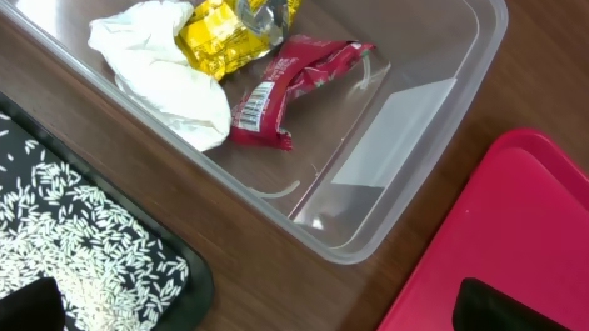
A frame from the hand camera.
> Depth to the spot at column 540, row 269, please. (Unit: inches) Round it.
14 inches
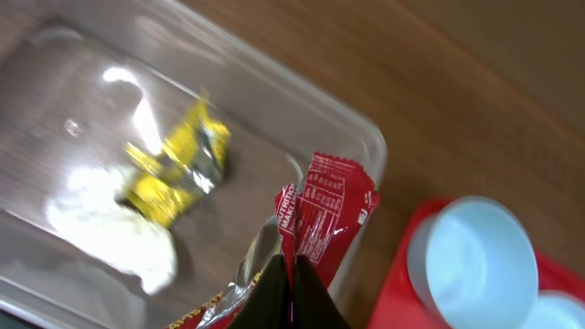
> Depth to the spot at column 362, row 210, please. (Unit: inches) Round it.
4 inches
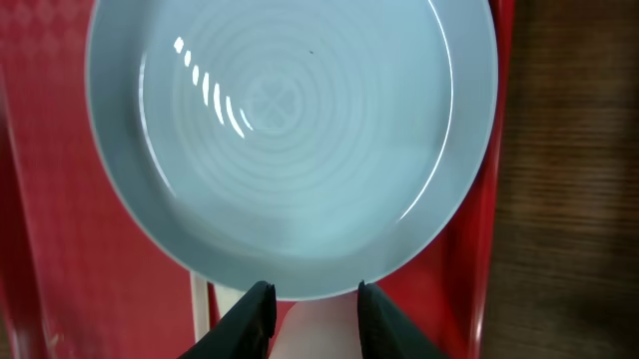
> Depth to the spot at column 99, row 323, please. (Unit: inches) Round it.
9 inches
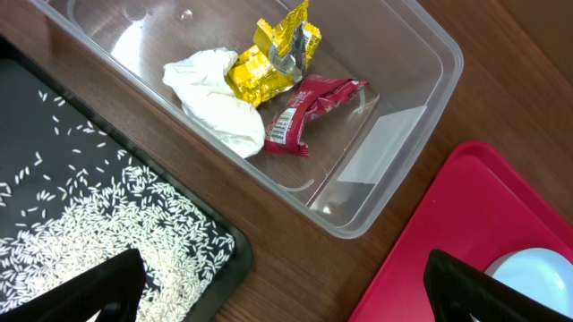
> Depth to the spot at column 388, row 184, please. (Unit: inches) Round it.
8 inches
